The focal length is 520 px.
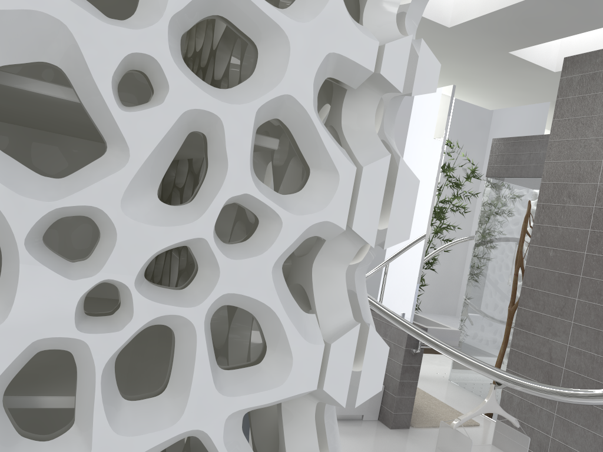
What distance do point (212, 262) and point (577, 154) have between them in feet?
9.70

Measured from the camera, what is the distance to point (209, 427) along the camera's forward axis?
2.59 feet

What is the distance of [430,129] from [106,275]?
160 inches

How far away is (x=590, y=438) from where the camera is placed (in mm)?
2773

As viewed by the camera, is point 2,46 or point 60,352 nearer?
point 2,46

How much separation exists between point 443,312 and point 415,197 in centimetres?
1235

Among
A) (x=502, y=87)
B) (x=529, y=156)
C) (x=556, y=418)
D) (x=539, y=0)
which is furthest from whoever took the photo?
(x=502, y=87)

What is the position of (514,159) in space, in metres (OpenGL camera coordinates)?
(2.32, 0.72, -5.68)

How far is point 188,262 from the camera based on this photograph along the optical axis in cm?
176

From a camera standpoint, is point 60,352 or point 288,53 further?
point 60,352

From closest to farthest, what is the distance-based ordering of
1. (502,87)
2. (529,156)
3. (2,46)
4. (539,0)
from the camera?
(2,46), (539,0), (529,156), (502,87)

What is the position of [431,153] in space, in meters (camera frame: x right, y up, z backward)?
(1.09, 0.61, -4.36)

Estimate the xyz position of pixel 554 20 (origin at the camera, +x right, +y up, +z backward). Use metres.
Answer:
(2.43, 1.97, -5.01)

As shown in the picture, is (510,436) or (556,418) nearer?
(510,436)

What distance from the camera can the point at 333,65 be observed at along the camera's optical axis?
2.79ft

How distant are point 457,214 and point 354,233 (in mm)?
12224

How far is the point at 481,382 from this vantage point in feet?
18.4

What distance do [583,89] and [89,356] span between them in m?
3.28

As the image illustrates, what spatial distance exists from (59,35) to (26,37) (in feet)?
0.13

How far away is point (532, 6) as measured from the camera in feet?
15.8

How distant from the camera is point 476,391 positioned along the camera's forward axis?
566 cm

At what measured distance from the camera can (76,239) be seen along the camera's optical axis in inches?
61.0

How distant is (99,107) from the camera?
2.30ft
